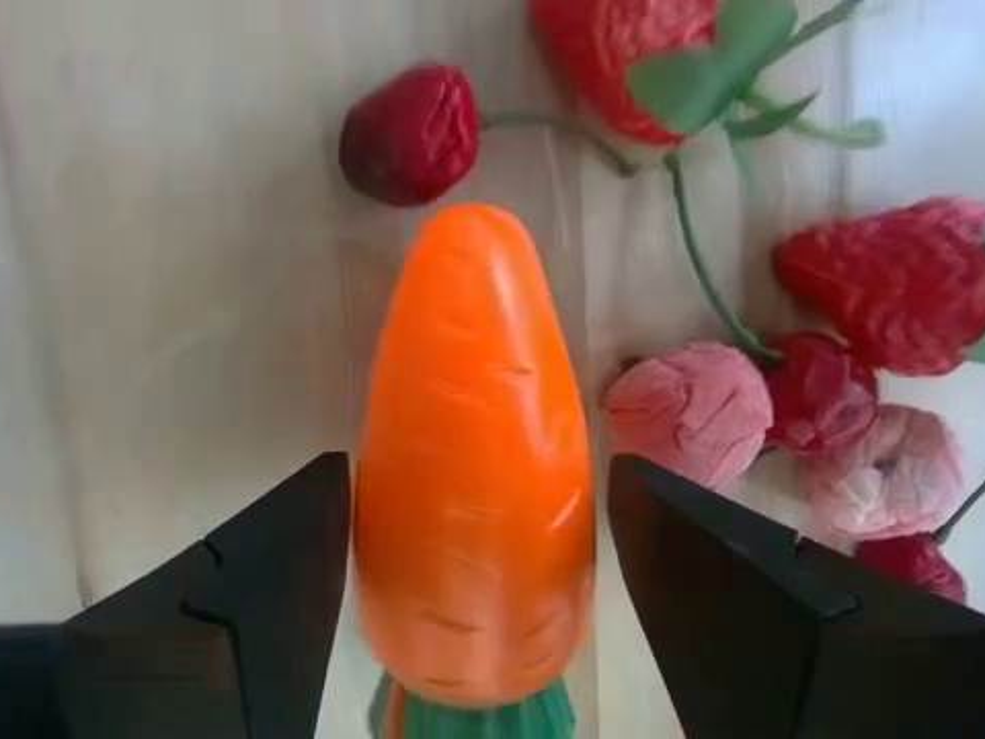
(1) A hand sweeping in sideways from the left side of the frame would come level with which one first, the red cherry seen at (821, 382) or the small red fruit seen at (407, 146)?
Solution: The small red fruit
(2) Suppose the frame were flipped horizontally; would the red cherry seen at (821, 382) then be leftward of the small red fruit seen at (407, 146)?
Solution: Yes
